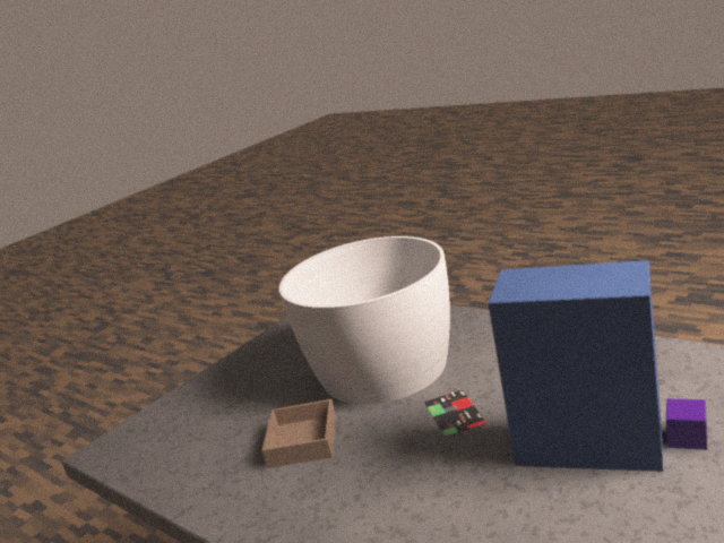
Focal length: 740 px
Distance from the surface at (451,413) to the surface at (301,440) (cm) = 19.4
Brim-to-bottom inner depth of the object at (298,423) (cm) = 2.4
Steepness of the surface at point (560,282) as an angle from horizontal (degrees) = 0
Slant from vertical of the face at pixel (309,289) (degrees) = 4
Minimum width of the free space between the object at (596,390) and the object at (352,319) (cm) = 14.0
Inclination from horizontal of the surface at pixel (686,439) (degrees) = 90
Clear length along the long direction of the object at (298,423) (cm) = 8.5
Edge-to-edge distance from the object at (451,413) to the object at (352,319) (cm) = 2.7
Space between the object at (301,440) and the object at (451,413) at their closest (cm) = 11.9
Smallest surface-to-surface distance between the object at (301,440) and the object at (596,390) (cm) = 22.3
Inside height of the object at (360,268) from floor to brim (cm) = 15.6
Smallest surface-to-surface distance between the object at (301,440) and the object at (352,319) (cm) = 2.3
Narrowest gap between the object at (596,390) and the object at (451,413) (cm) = 4.7
